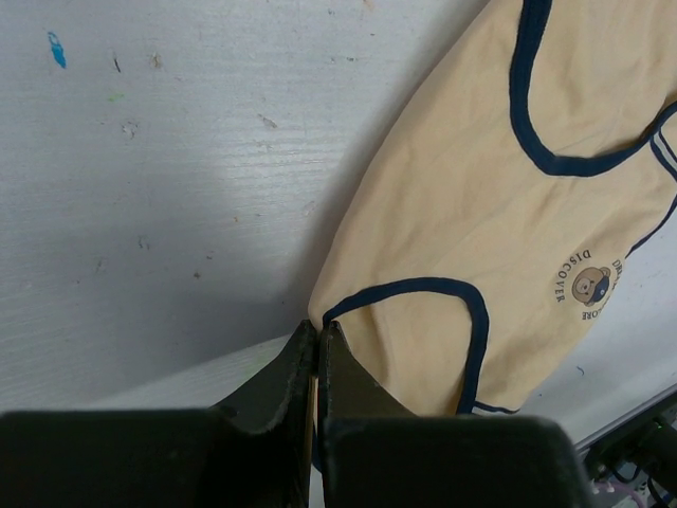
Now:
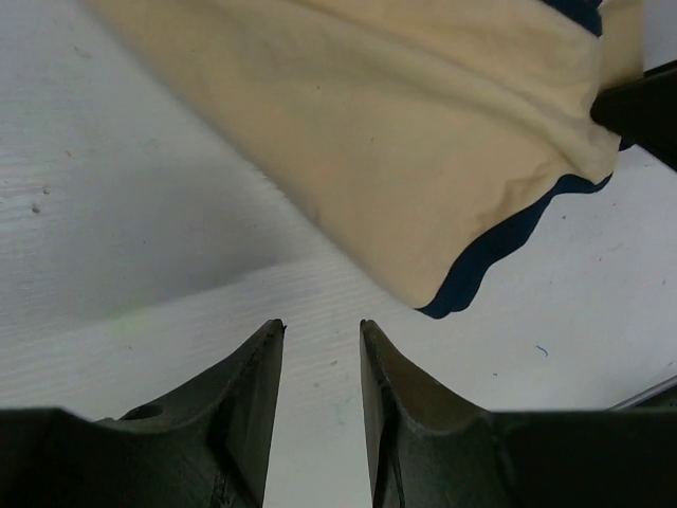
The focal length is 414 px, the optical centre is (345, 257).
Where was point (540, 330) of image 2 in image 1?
[582, 352]
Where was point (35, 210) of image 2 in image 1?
[198, 270]
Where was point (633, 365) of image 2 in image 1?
[645, 377]
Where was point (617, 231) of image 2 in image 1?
[659, 260]
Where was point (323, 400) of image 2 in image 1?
hidden
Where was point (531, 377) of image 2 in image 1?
[567, 394]
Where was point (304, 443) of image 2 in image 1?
hidden
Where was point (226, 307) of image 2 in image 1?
hidden
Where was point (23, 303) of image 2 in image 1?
[168, 361]
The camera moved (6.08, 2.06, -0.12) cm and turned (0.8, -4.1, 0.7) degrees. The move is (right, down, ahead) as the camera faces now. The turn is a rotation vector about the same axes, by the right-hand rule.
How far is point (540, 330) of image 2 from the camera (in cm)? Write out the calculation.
Match in image 1: (582, 352)
Lens distortion: small
With the camera's turn undone = (582, 352) rotated by (-0.8, 4.1, -0.7) degrees = (625, 359)
Shift in x = 625 − 540 = 85 px
Pixels from centre = 625 − 345 = 280 px
Depth = (focal length × move right − pixels from centre × move ahead) / shift = (414 × 6.08 − 280 × (-0.12)) / 85 = (2517.12 − (-33.6)) / 85 = 2550.72 / 85 = 30.0 cm
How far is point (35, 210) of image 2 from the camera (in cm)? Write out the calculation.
Match in image 1: (198, 270)
Lens distortion: small
With the camera's turn undone = (198, 270) rotated by (-0.8, 4.1, -0.7) degrees = (231, 277)
Shift in x = 231 − 35 = 196 px
Pixels from centre = 231 − 345 = -114 px
Depth = (focal length × move right − pixels from centre × move ahead) / shift = (414 × 6.08 − (-114) × (-0.12)) / 196 = (2517.12 − 13.68) / 196 = 2503.44 / 196 = 12.8 cm
